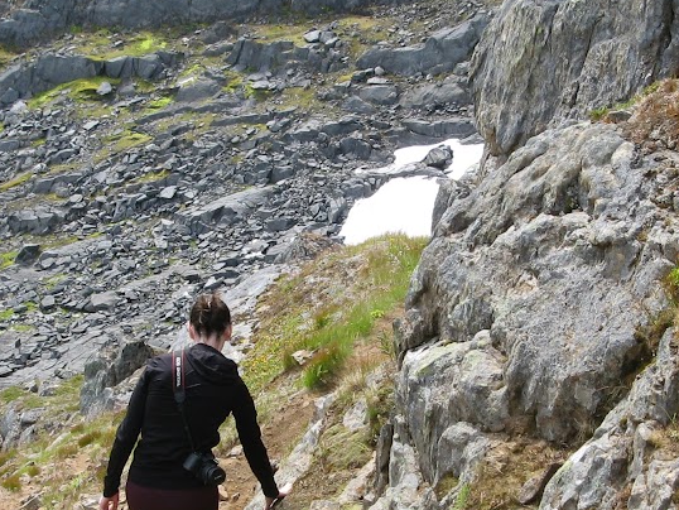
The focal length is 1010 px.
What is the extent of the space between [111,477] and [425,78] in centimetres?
4367

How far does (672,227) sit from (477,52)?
27.3 ft

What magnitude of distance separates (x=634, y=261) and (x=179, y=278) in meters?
27.4

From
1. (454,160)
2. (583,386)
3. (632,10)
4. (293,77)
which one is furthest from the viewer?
(293,77)

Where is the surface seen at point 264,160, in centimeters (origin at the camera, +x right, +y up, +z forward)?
(-317, 396, 4294)

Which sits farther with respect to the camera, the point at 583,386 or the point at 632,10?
the point at 632,10

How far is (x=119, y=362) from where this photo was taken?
69.4 feet

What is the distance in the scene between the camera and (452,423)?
7.22 metres

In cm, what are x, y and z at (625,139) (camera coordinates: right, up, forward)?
(235, 94, 834)

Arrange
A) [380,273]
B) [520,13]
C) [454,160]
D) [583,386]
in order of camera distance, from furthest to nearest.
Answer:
[454,160], [380,273], [520,13], [583,386]

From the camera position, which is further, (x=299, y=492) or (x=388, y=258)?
(x=388, y=258)

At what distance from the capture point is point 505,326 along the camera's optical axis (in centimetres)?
753

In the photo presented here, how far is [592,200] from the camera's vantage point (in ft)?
26.2

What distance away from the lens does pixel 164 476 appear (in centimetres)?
817

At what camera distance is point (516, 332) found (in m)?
7.35

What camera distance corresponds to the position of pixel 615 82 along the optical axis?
34.9ft

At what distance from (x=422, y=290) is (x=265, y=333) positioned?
9.96 metres

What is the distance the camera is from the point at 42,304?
35053mm

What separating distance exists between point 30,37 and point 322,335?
51.4 meters

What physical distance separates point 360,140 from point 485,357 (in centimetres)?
3721

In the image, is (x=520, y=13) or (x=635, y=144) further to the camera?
(x=520, y=13)

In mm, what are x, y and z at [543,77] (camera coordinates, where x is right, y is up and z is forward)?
(2404, 2081, 11981)

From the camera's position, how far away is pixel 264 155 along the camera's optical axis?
1718 inches
